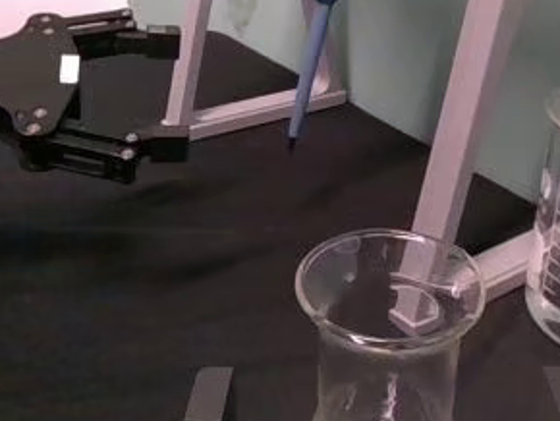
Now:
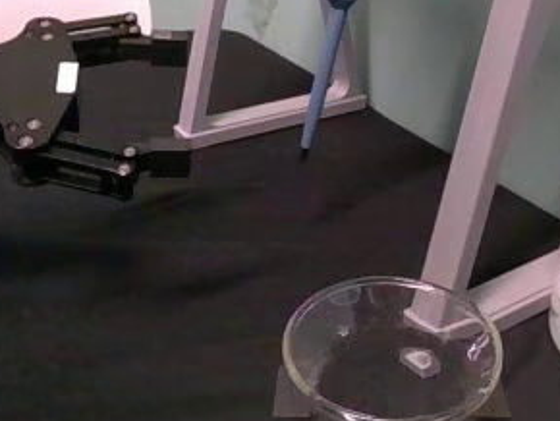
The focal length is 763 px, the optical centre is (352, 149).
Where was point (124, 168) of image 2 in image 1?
[127, 153]
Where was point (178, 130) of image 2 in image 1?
[167, 124]
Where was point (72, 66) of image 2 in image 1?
[73, 59]
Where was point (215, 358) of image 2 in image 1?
[212, 334]
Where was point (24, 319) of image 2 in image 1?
[26, 302]
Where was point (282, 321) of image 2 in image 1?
[274, 300]
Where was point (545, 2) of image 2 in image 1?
out of view
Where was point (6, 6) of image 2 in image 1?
out of view
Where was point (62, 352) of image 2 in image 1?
[65, 331]
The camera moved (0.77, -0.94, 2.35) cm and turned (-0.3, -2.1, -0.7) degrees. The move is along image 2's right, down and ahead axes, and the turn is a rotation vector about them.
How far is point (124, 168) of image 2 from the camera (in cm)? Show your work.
Match in image 1: (127, 153)
Lens distortion: small
Corrected for the turn = (127, 153) rotated by (0.3, 2.1, 0.7) degrees = (157, 146)
Shift in x = 157 - 124 = 33 px
Pixels from centre = 157 - 352 = -195 px
Depth = (focal length · move right - pixels from centre · move ahead) / shift = (763 · 0.77 - (-195) · 2.35) / 33 = (587.51 - (-458.25)) / 33 = 1045.76 / 33 = 31.7 cm
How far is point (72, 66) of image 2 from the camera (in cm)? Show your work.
Match in image 1: (73, 59)
Lens distortion: small
Corrected for the turn = (73, 59) rotated by (0.3, 2.1, 0.7) degrees = (105, 53)
Shift in x = 105 - 72 = 33 px
Pixels from centre = 105 - 352 = -247 px
Depth = (focal length · move right - pixels from centre · move ahead) / shift = (763 · 0.77 - (-247) · 2.35) / 33 = (587.51 - (-580.45)) / 33 = 1167.96 / 33 = 35.4 cm
